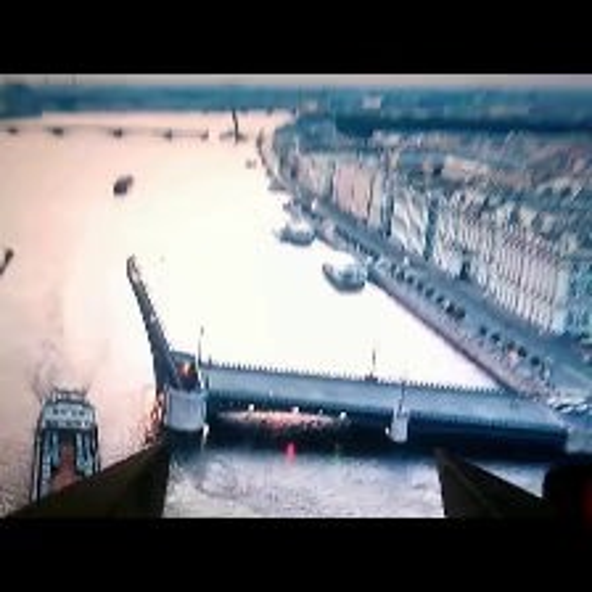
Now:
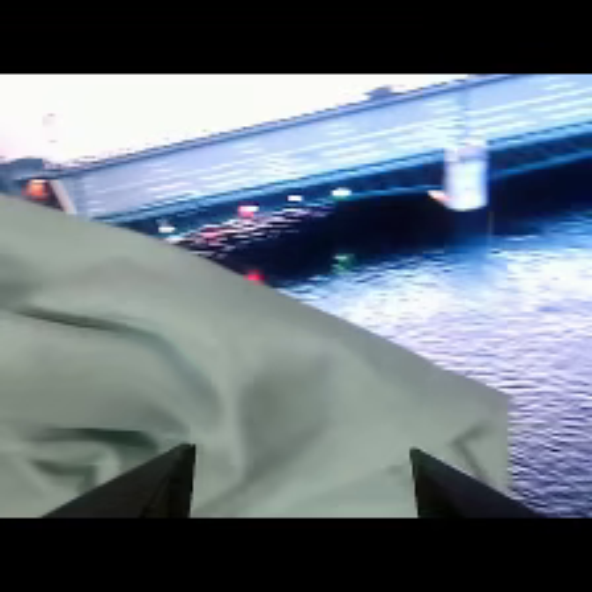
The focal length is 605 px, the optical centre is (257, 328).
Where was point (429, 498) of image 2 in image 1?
on the gripper
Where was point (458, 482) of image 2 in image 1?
on the gripper
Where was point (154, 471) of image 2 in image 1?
on the gripper
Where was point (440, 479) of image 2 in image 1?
on the gripper
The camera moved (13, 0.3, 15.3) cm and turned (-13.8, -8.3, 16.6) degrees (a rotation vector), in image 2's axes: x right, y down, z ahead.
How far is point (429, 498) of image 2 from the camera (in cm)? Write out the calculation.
In image 1: it moves with the camera, so can't triangulate
Depth ~ 14.4 cm
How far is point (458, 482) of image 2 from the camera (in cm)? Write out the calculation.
In image 1: it moves with the camera, so can't triangulate
Depth ~ 13.4 cm
